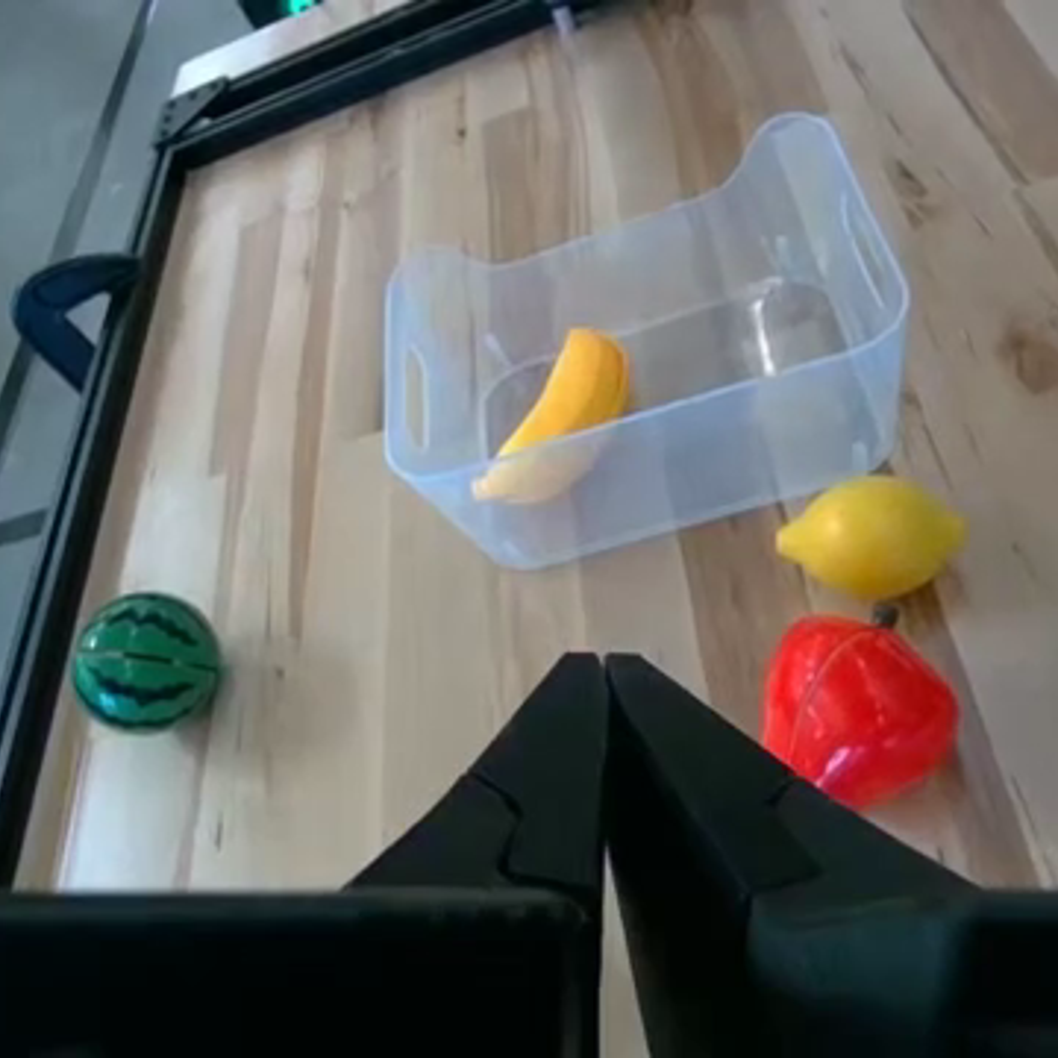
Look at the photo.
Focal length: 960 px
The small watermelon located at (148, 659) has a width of 59mm.
